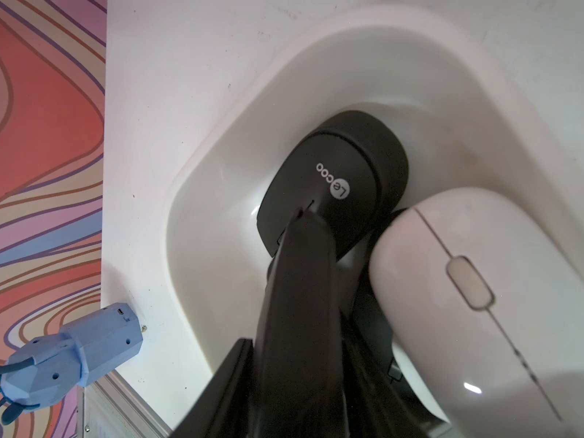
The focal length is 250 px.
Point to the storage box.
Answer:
(179,181)

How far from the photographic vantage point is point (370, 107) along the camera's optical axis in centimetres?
13.3

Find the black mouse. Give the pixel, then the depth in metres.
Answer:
(335, 177), 0.117 metres

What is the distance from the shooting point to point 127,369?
31.0 cm

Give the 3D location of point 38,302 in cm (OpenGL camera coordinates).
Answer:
(-31.4, -9.7, -30.9)

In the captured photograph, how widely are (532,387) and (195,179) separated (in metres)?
0.15

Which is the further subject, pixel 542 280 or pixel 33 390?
pixel 33 390

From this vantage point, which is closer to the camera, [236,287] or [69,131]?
[236,287]

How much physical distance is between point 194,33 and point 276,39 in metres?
0.08

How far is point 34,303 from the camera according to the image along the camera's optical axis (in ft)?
1.01

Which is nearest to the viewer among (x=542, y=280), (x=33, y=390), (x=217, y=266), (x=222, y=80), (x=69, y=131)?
(x=542, y=280)

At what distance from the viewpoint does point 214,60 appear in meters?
0.18

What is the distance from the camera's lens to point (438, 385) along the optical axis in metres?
0.08

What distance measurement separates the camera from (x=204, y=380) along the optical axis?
0.788ft

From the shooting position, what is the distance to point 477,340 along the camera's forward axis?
0.08 m

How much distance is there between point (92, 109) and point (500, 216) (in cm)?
39.0

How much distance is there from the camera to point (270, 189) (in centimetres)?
14.0

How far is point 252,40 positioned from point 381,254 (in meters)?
0.16

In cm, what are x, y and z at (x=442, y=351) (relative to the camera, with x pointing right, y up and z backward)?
(5.0, -4.1, -8.0)
